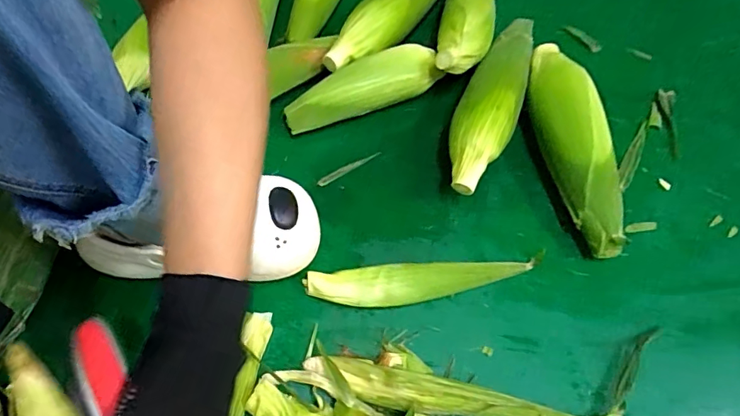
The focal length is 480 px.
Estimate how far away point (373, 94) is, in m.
0.569
